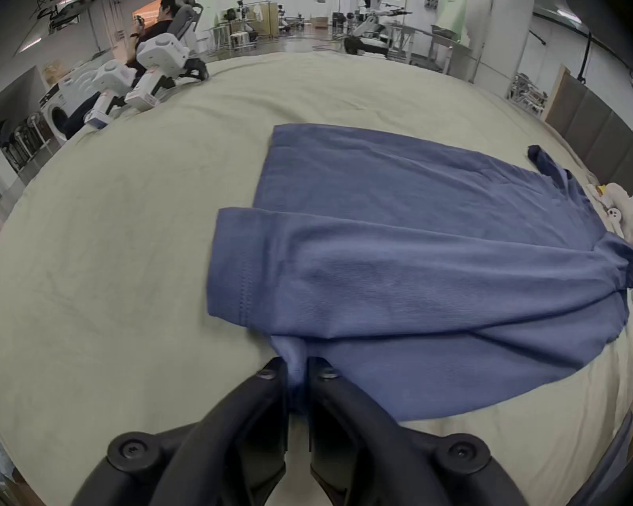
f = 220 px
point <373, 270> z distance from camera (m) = 0.13
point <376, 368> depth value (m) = 0.11
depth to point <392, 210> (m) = 0.17
